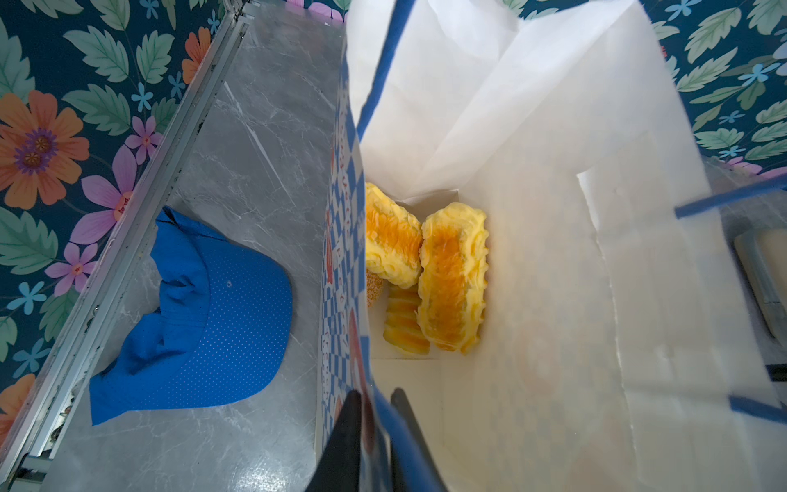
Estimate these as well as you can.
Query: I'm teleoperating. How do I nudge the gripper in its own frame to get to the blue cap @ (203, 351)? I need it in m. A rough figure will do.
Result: 0.18 left, 0.13 down, 0.15 forward
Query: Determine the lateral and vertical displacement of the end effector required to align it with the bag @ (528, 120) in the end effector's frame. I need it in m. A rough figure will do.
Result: 0.10 right, 0.08 up
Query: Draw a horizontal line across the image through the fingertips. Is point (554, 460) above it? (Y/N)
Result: N
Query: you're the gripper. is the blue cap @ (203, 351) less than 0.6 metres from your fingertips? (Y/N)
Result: Y
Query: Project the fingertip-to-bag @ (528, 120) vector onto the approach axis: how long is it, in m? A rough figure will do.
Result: 0.13
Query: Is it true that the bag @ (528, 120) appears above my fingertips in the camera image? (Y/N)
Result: Y
